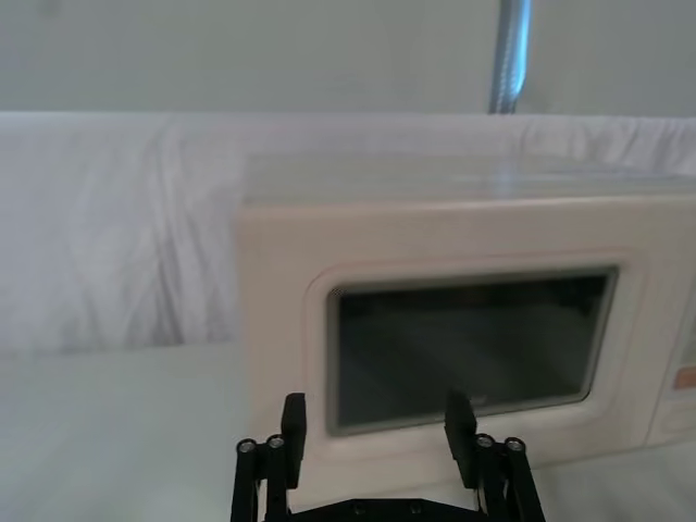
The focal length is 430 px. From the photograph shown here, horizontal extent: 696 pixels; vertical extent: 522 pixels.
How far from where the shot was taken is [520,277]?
0.305 metres

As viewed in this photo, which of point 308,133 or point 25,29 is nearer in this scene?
point 308,133

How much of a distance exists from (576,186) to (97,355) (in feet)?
1.912

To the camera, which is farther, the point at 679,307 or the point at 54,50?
the point at 54,50

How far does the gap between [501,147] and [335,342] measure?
0.491 m

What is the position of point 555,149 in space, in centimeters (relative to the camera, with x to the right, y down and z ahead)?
(31.9, -17.6, 67.0)

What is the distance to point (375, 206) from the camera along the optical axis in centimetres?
26.1

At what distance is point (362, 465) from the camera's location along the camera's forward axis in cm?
32.6

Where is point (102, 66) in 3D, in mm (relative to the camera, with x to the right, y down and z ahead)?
(-431, -340, 742)

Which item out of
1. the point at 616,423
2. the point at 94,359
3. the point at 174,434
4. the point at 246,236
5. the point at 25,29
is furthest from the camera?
the point at 25,29

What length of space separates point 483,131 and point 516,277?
15.88 inches

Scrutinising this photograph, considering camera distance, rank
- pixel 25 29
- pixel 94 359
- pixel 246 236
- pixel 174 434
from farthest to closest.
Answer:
pixel 25 29 > pixel 94 359 > pixel 174 434 > pixel 246 236

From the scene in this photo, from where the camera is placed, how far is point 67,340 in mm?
612

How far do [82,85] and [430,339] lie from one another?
77.5cm

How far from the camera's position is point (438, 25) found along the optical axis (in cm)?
81.5

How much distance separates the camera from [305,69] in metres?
0.807

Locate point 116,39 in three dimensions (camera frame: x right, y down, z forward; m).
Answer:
(-0.402, -0.383, 0.733)

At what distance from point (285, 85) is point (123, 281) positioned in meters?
0.459

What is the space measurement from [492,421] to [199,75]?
747 mm

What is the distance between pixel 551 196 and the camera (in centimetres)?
29.7

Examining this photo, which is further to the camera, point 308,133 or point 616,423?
point 308,133

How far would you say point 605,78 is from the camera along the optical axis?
89.6cm

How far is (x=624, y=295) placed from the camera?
0.331 meters
